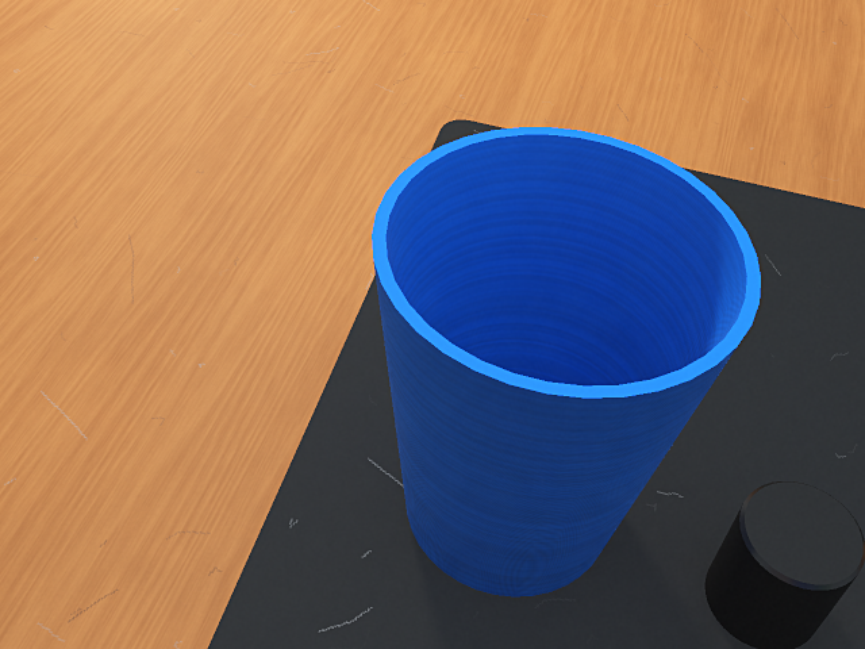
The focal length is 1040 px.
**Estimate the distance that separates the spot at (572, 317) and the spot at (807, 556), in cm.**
8.5 cm

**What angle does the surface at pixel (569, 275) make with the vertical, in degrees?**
7°

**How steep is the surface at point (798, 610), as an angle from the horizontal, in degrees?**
90°

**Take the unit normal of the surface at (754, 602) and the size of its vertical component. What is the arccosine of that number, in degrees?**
90°

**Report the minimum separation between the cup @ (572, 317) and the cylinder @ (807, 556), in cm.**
2.4 cm

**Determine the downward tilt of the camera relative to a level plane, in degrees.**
47°

